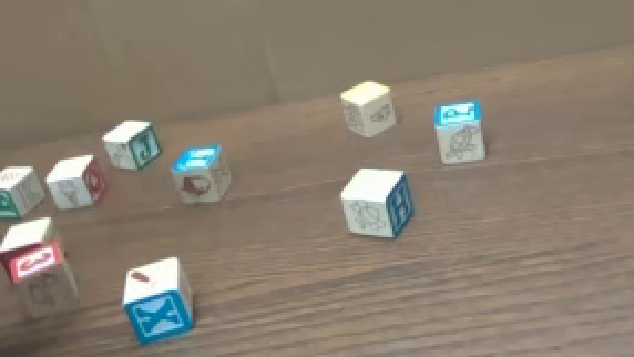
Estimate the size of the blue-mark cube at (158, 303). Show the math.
Physical span ≈ 4.2 cm
Endpoints: (146, 265), (170, 336)
Apparent span = √((170 − 146)² + (336 − 265)²) = 75 px
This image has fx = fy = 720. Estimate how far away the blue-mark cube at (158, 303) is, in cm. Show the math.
Distance from the camera = focal length × physical span / apparent span = 720 × 4.2 / 75 = 40.3 cm
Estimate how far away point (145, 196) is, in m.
0.556
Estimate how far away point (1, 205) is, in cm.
56.8
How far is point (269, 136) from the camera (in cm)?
60.0
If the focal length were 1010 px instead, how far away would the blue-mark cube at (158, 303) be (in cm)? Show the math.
Distance from the camera = focal length × physical span / apparent span = 1010 × 4.2 / 75 = 56.6 cm
